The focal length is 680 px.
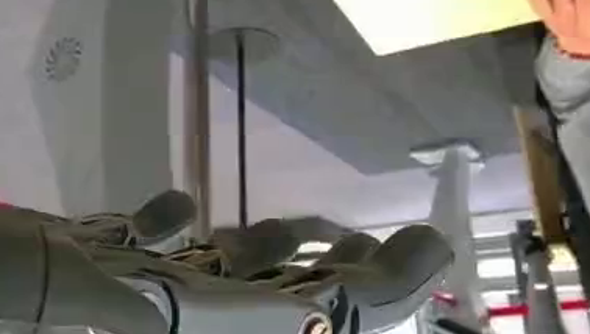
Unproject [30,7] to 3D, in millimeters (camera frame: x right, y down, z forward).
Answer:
(-820, -493, 1996)

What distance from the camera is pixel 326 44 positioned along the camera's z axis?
241.2 cm

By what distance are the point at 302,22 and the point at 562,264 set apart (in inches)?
42.13

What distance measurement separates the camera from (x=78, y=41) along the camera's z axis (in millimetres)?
1220

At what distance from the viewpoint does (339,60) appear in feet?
8.333

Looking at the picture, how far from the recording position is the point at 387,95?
2.933 m

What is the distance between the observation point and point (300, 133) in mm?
3376

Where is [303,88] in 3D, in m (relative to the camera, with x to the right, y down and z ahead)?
(0.031, -0.331, 2.797)

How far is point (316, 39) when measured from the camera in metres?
2.369

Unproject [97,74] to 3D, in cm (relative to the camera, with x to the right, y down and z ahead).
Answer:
(-35.4, -16.6, 117.6)

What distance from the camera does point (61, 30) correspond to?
49.18 inches

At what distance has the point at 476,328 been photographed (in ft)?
11.376

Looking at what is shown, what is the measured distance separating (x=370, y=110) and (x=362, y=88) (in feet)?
0.904

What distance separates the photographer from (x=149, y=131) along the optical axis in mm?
1258
